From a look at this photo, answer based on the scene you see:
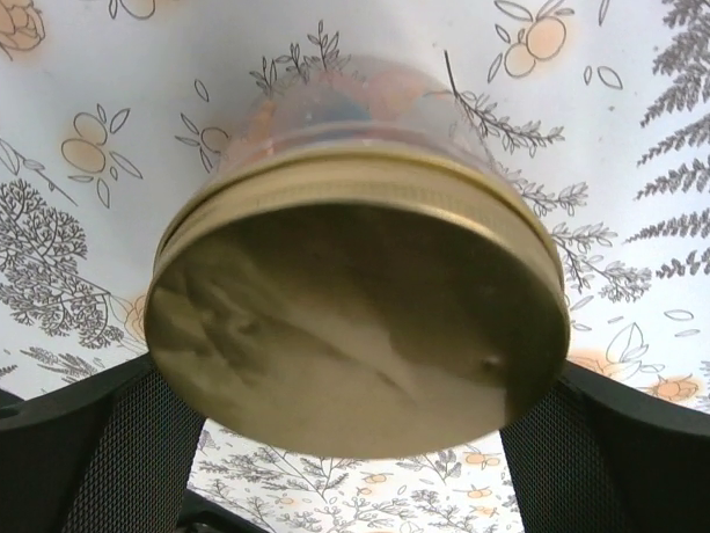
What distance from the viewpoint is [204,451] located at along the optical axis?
25.6cm

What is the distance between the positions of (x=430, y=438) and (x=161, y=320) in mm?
67

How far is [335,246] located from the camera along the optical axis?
2.83 inches

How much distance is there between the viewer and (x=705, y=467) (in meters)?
0.053

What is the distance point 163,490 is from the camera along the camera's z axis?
10.3 cm

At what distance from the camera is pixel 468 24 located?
0.113m

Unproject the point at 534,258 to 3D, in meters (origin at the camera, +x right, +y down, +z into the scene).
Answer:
(0.029, -0.001, 0.073)

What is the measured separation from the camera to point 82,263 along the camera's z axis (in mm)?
166

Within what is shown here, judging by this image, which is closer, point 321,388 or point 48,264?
point 321,388

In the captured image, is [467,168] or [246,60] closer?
[467,168]

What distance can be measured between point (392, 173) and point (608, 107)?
9.2 cm

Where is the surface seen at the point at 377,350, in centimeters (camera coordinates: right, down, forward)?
(0.4, 1.6, 8.8)

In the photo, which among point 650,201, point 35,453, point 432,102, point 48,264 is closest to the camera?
point 35,453

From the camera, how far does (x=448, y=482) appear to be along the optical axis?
10.93 inches

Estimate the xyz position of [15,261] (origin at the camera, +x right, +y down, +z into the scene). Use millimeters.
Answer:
(-125, -2, 166)

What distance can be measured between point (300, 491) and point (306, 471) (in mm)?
30

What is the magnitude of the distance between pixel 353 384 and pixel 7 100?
125 millimetres

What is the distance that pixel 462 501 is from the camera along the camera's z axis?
295mm

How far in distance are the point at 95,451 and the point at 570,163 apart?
0.460 ft

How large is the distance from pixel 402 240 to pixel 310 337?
0.029 metres

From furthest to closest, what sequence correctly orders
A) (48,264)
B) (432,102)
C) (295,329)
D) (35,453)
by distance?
(48,264)
(432,102)
(295,329)
(35,453)

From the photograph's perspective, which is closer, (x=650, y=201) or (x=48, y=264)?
(x=650, y=201)

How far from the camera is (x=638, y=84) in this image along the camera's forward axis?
0.122 metres
